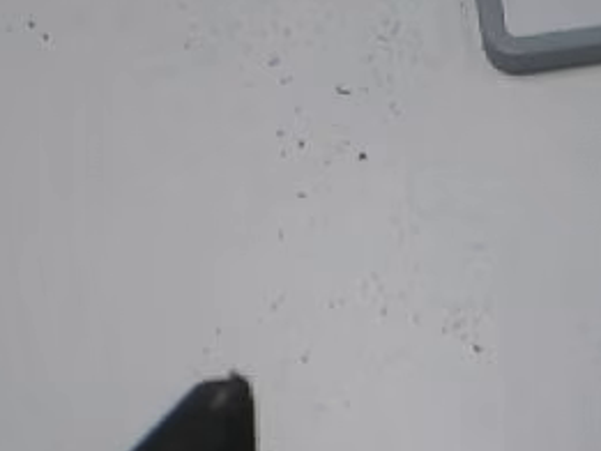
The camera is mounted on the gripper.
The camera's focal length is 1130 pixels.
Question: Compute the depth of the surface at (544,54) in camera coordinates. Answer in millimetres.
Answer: I'd say 359 millimetres.

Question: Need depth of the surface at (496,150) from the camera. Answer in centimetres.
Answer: Roughly 35.8 centimetres from the viewpoint.

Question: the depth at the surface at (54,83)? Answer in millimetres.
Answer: 396 millimetres, roughly.

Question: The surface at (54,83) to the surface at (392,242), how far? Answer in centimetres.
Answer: approx 13.2 centimetres

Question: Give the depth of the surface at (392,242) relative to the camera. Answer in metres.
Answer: 0.351 metres from the camera.

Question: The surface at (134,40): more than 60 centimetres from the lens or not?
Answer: no

